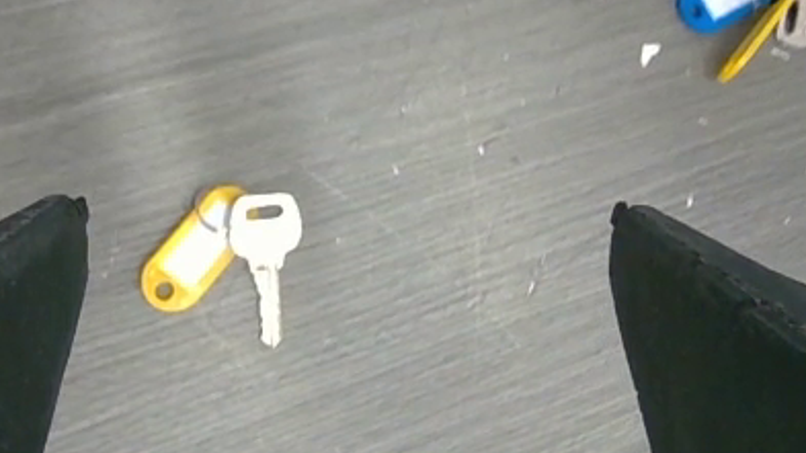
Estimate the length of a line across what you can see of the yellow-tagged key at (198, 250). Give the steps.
True span ~ 4.0 cm
Edge pixels: (152, 305), (229, 214)
Apparent span = sqrt((229 - 152)**2 + (305 - 214)**2) = 119 px
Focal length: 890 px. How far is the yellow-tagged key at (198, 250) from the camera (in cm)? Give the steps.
Depth = focal length * true span / apparent span = 890 * 4.0 / 119 = 29.9 cm
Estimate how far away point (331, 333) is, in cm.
31.8
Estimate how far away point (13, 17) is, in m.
0.290
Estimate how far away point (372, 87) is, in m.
0.324
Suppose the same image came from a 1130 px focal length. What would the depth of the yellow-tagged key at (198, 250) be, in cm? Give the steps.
Depth = focal length * true span / apparent span = 1130 * 4.0 / 119 = 38.0 cm
